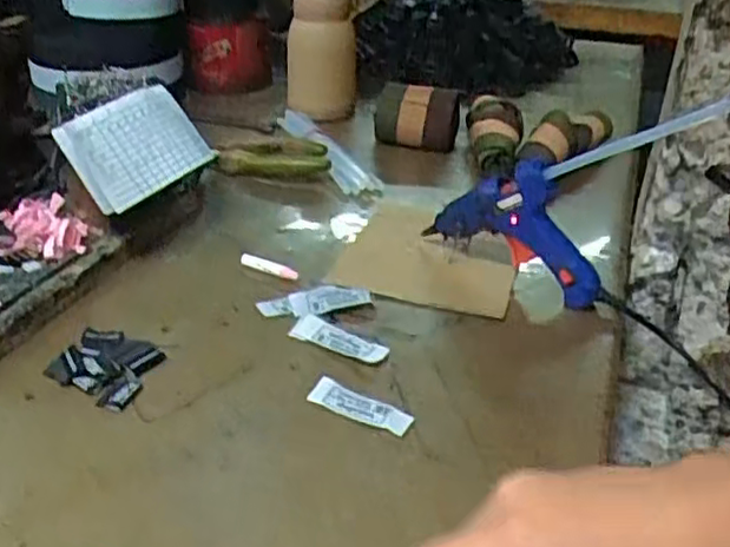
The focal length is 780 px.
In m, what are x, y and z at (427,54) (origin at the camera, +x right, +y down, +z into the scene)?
(0.084, -0.293, 1.039)

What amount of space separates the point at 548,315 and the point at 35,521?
1.182ft

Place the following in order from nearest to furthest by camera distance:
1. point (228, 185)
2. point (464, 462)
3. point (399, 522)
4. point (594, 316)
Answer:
1. point (399, 522)
2. point (464, 462)
3. point (594, 316)
4. point (228, 185)

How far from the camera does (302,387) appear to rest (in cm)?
47.5

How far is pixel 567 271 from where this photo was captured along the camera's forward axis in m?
0.542

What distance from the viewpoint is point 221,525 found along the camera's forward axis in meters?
0.391

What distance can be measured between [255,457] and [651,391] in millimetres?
337

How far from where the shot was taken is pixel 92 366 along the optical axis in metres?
0.477

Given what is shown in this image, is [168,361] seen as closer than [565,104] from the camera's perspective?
Yes

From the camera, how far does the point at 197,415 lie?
45.2 centimetres

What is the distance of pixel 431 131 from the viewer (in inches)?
34.50

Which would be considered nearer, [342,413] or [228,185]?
[342,413]

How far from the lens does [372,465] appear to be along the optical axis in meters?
0.425

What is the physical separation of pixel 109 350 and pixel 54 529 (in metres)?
0.139

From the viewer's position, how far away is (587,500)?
0.278 m

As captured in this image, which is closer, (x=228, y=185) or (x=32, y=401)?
(x=32, y=401)

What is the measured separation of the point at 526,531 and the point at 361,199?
47.6cm

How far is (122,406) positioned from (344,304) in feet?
0.545

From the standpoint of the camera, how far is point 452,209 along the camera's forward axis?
58.4 cm

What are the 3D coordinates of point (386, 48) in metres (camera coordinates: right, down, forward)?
(0.028, -0.292, 1.011)

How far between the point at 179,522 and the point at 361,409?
0.121 meters

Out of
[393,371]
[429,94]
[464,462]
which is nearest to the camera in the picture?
[464,462]

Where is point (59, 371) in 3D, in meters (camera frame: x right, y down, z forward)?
(-0.187, 0.060, 0.476)
